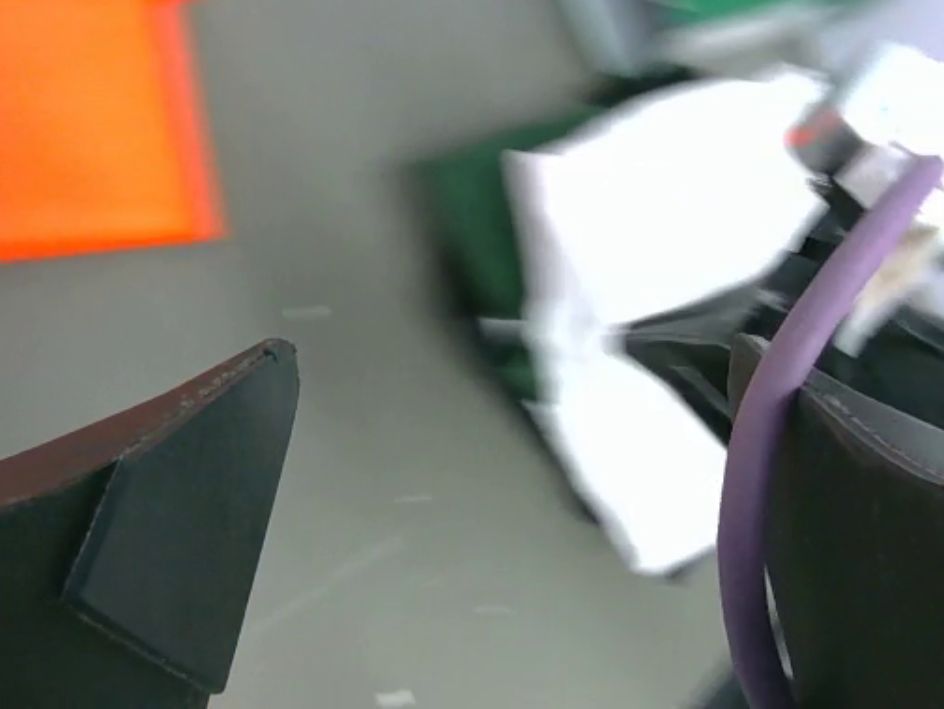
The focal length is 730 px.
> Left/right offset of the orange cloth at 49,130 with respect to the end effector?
0.186 meters left
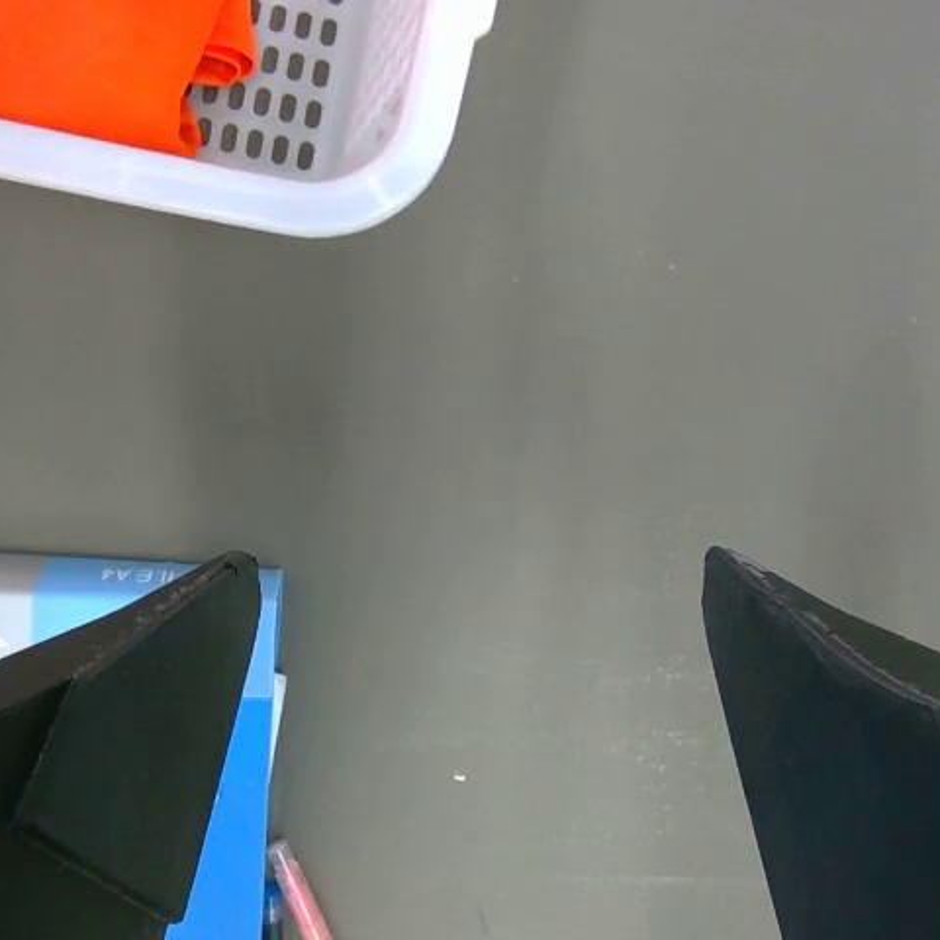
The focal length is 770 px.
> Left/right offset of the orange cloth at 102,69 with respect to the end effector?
0.124 meters left
